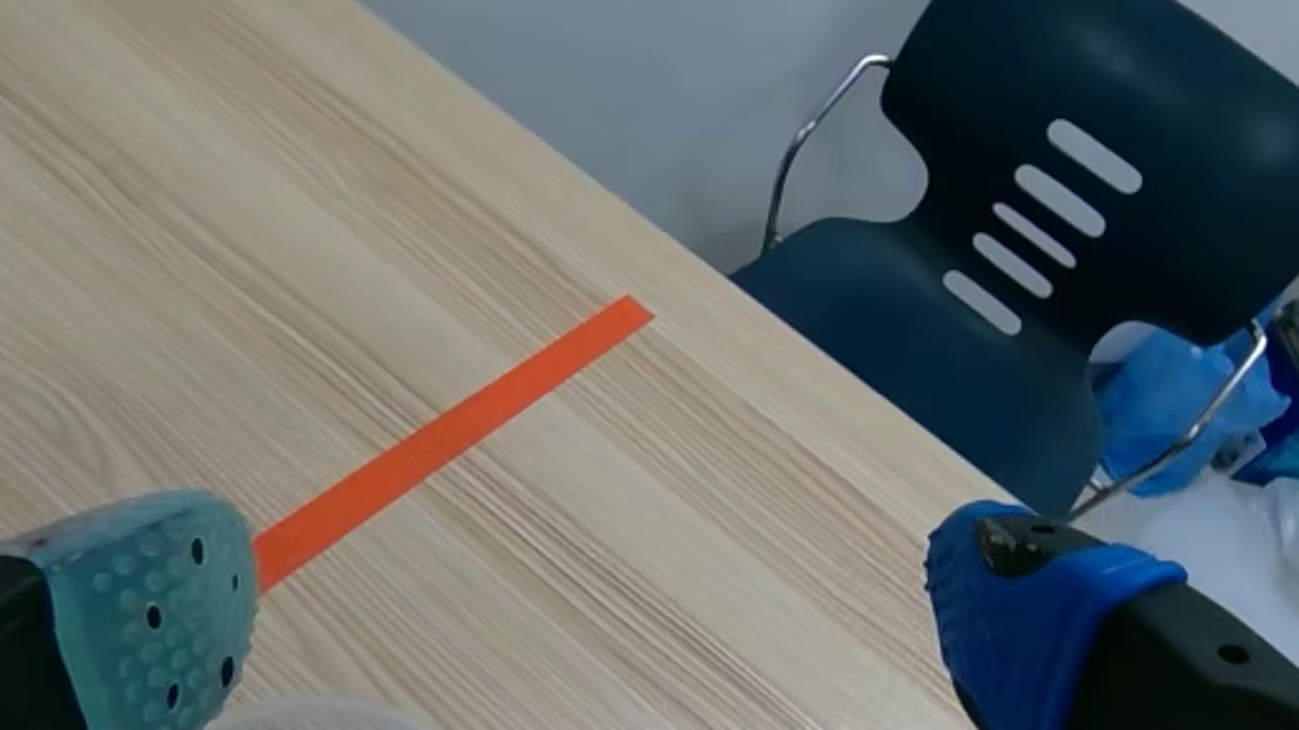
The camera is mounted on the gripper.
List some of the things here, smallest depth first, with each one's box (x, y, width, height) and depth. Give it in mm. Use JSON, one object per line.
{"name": "orange strip", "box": [253, 298, 399, 293], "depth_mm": 362}
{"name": "blue plastic bag", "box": [1097, 331, 192, 167], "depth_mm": 1767}

